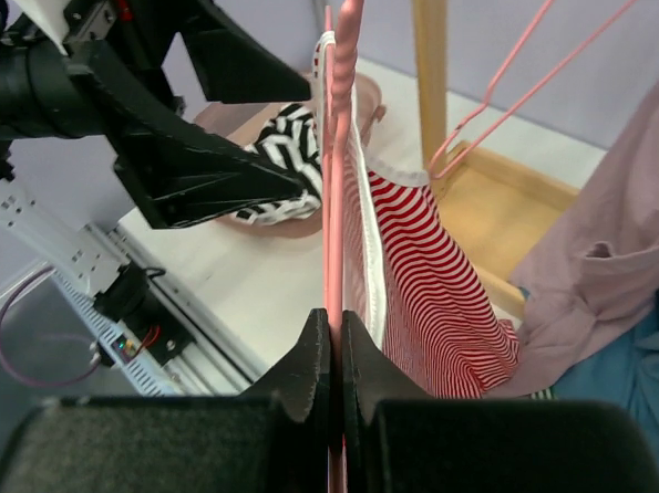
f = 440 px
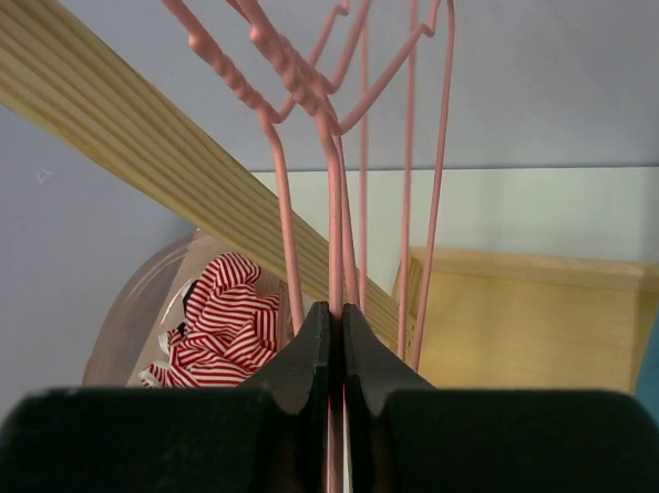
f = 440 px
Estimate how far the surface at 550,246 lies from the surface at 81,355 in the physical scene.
Around 78 cm, point to point.
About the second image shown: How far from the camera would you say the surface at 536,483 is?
The surface at 536,483 sits about 3 cm away.
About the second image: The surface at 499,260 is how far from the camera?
Maybe 53 cm.
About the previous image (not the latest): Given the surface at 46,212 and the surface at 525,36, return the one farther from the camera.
The surface at 525,36 is the farther one.
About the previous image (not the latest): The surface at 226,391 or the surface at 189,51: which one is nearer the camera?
The surface at 189,51, it seems.
